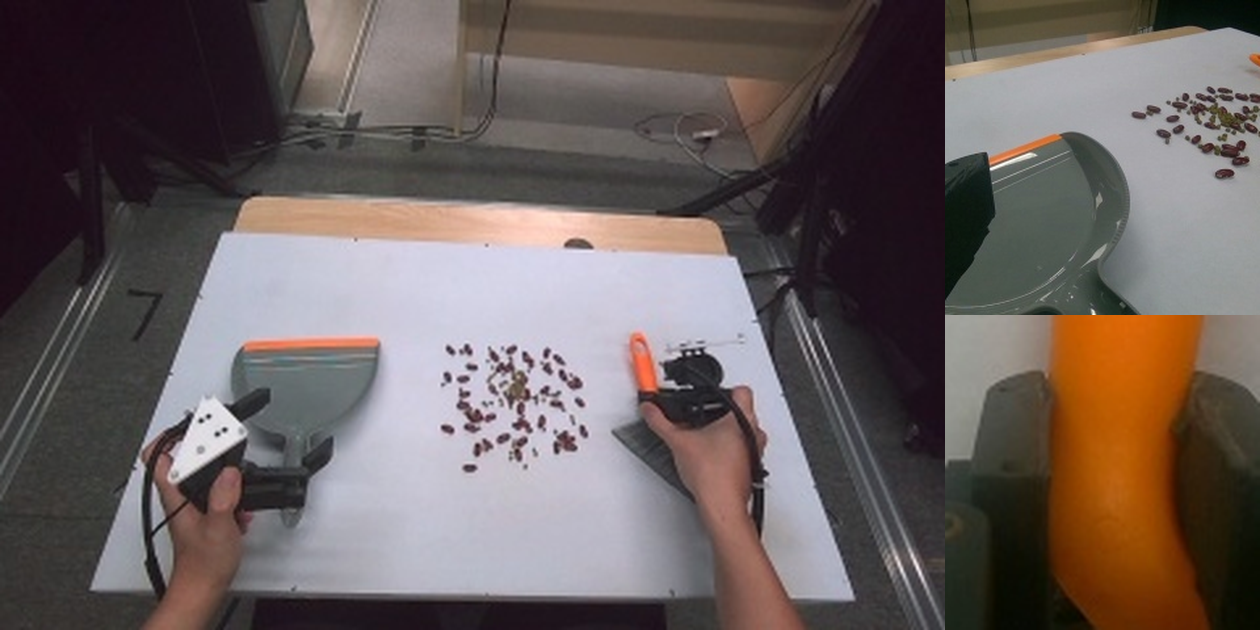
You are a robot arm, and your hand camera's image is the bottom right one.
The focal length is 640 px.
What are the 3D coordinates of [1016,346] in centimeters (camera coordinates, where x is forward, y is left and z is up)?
(11.1, 1.5, 2.2)

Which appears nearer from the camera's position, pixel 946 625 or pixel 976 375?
pixel 946 625

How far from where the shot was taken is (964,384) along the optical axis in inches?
4.34

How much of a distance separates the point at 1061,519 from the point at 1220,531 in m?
0.021

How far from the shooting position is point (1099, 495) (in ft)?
0.273

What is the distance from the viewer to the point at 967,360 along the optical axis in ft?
0.363

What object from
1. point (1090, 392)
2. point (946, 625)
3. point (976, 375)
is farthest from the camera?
point (976, 375)

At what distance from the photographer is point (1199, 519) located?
8.0 centimetres

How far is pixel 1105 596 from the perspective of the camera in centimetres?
8.3

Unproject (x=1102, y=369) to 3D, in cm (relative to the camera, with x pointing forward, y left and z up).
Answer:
(8.4, 0.0, 1.4)

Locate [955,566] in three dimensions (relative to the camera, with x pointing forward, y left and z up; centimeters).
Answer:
(6.2, 1.4, -0.9)

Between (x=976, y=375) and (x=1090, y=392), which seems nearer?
(x=1090, y=392)

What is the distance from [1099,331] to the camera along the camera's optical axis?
84 mm

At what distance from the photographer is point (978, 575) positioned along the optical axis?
2.41 inches

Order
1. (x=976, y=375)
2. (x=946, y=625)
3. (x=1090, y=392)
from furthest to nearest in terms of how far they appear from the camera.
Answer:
(x=976, y=375) → (x=1090, y=392) → (x=946, y=625)

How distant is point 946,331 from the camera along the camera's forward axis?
0.111 meters

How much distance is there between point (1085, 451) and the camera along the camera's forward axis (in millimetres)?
84

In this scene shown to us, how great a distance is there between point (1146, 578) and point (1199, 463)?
0.016m

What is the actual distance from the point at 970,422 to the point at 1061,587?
34 mm

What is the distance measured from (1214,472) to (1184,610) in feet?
0.062

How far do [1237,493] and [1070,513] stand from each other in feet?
0.077
